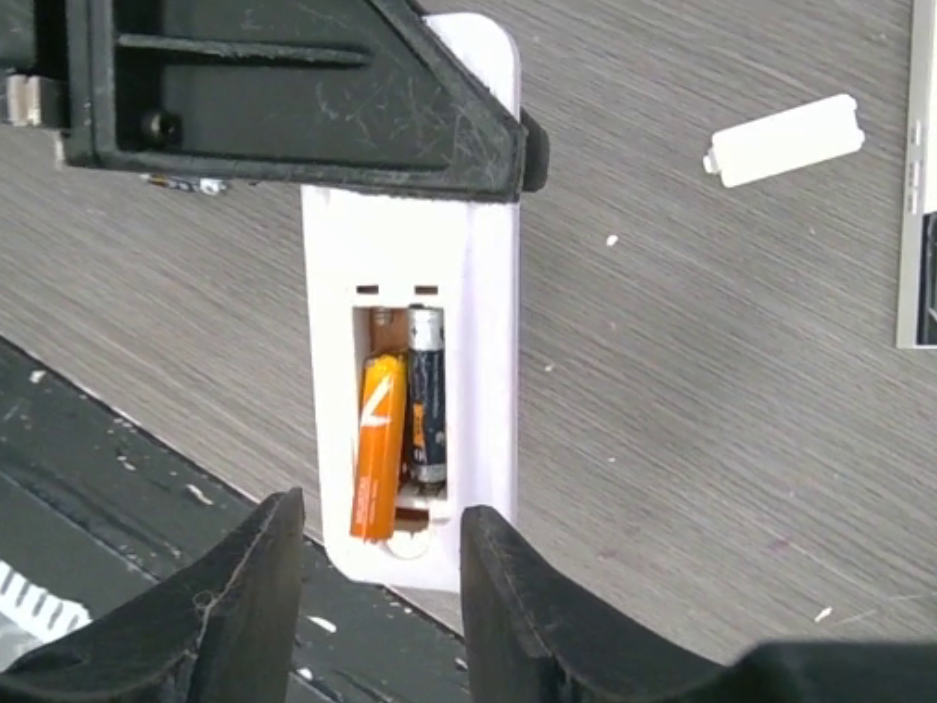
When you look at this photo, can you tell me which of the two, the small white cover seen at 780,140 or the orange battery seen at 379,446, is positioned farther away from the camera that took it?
the small white cover
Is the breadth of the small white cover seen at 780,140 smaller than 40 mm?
yes
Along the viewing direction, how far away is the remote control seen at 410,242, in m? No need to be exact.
roughly 0.17 m
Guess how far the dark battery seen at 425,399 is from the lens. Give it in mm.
roughly 183 mm
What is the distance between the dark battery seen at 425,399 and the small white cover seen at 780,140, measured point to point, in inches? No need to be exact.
roughly 10 in
